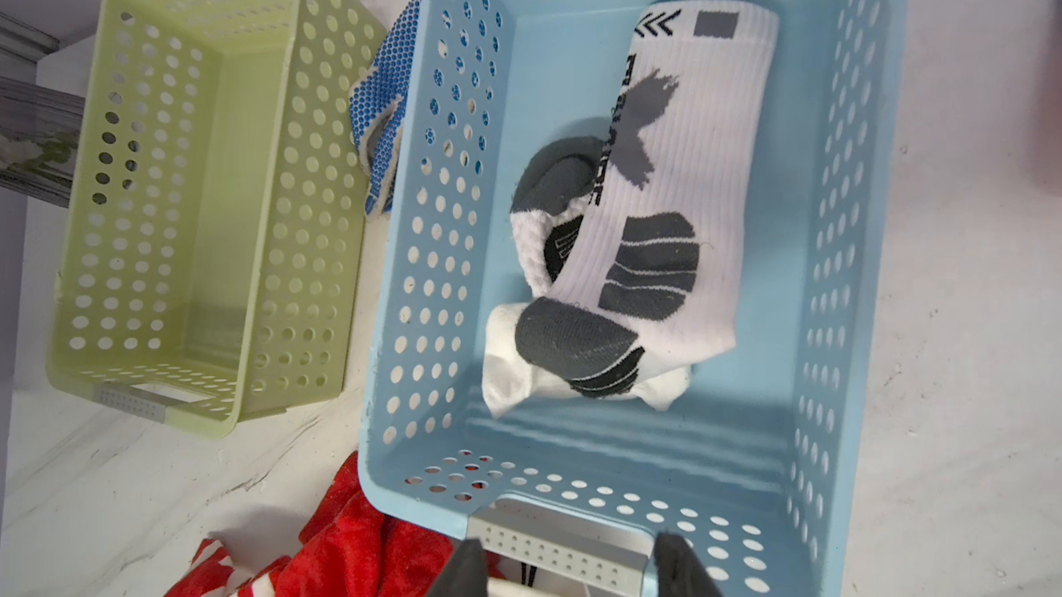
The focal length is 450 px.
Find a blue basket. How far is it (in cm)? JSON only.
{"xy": [731, 469], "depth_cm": 24.2}
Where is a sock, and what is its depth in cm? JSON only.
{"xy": [634, 314], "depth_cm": 19.7}
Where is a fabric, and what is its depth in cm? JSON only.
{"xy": [515, 380], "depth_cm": 25.7}
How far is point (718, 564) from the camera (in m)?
0.185
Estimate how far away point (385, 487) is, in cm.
21.8
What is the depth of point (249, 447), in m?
0.366
